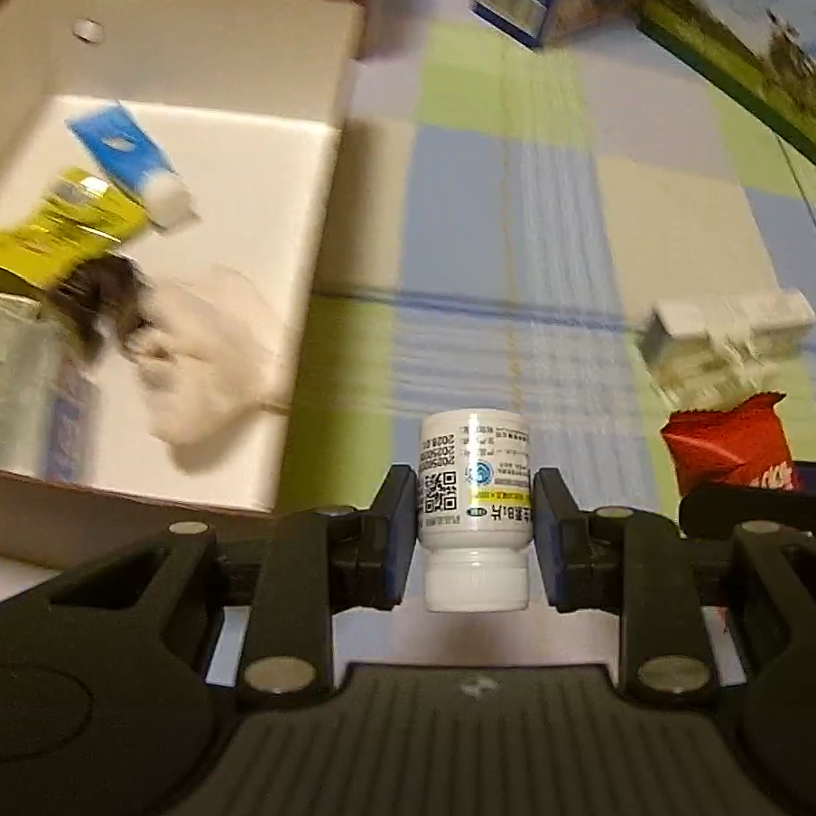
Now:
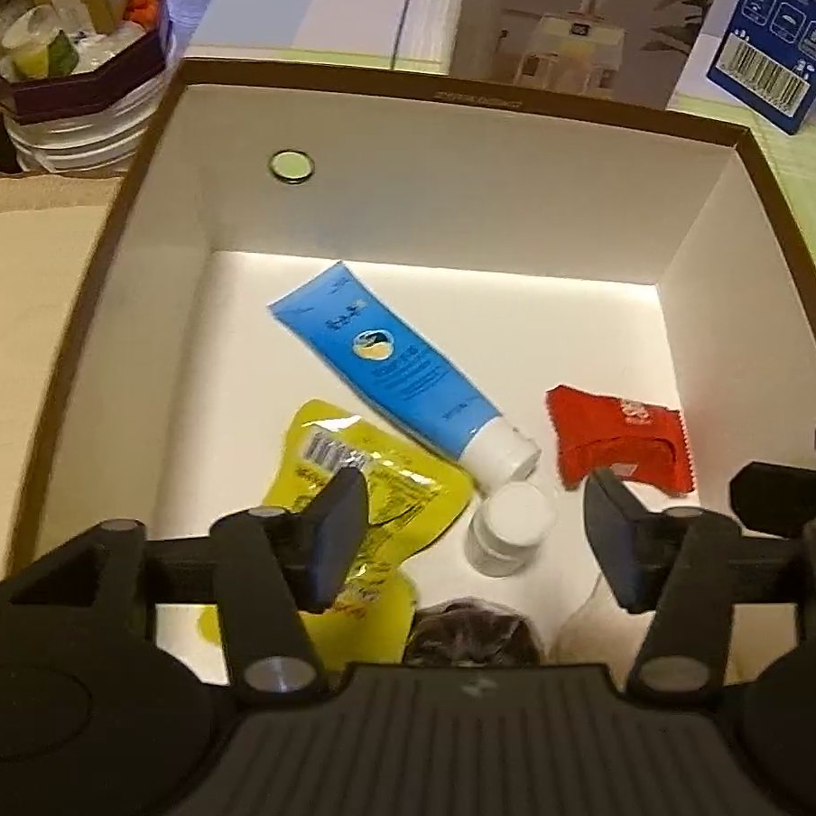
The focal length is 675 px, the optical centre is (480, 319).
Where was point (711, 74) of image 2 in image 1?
[473, 7]
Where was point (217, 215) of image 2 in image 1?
[46, 71]
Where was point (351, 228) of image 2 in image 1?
[125, 76]
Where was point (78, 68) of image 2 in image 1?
hidden
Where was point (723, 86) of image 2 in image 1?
[482, 16]
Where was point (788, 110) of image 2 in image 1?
[530, 29]
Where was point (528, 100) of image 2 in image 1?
out of view
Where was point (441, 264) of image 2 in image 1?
[184, 104]
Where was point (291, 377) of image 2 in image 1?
[68, 161]
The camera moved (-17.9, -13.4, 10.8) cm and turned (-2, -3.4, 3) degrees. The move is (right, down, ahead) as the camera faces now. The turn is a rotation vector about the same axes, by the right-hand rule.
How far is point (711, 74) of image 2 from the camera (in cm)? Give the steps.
Same point in image 1: (473, 7)
Lens distortion: too large to triangulate
Depth ≈ 51.1 cm
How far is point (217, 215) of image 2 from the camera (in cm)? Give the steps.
Same point in image 1: (46, 71)
Lens distortion: too large to triangulate
Depth ≈ 30.2 cm
